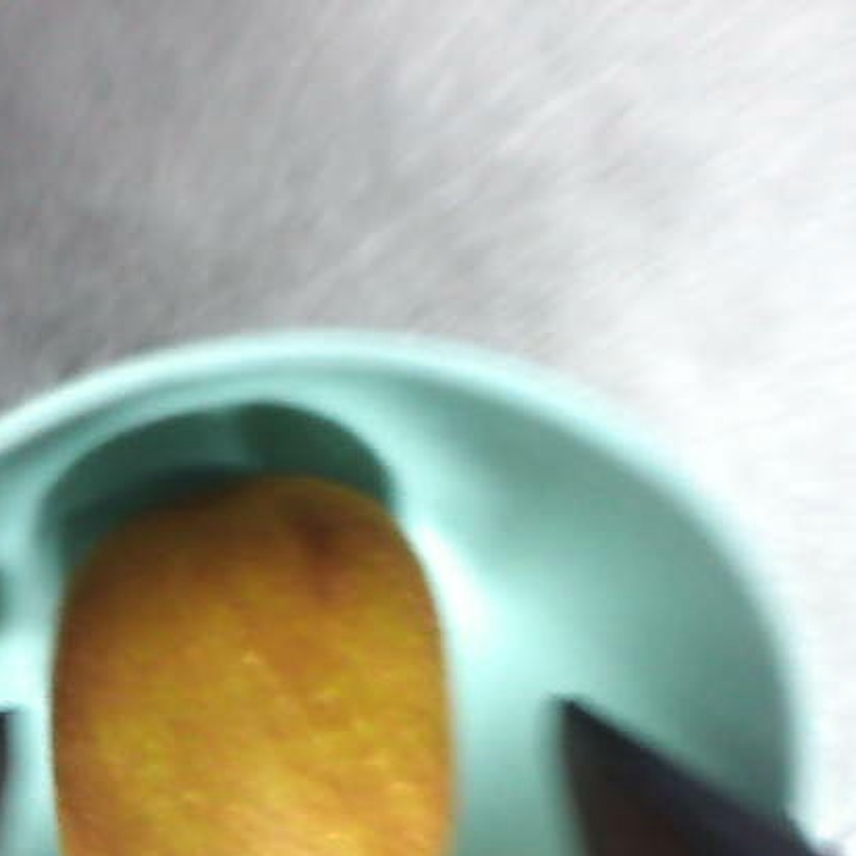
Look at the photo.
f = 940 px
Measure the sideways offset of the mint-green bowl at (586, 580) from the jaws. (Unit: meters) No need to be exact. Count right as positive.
0.05
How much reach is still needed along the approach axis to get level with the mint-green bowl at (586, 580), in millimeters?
36
